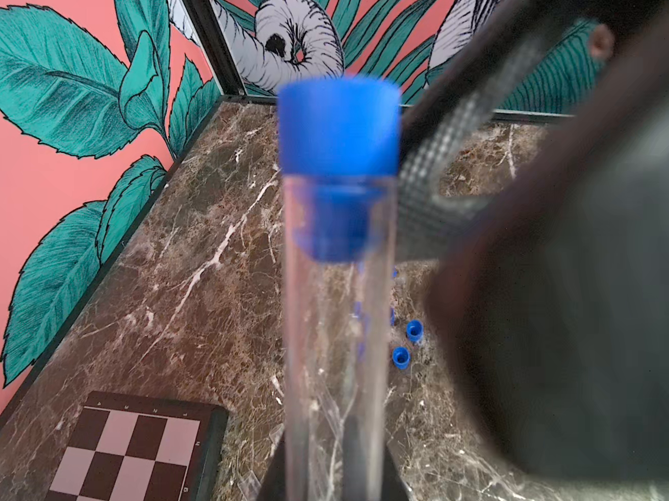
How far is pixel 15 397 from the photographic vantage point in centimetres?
39.8

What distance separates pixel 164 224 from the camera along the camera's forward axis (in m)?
0.481

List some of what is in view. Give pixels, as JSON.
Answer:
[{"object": "bright-blue stopper", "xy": [338, 126]}]

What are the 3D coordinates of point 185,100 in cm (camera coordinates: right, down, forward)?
(-26.2, -24.8, 58.7)

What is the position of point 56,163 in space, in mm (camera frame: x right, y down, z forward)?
(-348, -102, 414)

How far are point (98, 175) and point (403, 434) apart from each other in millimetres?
488

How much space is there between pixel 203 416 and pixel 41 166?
34.2 cm

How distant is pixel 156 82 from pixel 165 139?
8.3 cm

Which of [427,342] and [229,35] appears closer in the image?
[427,342]

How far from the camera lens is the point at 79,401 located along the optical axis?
0.371m

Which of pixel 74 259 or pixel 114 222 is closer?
pixel 74 259

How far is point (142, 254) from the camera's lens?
0.459 m

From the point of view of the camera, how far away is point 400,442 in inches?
12.08

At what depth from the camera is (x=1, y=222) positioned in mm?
372

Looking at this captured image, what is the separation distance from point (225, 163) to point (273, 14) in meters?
0.241

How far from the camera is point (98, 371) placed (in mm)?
384

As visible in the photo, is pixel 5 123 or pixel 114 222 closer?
pixel 5 123

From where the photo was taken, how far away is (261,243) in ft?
1.437
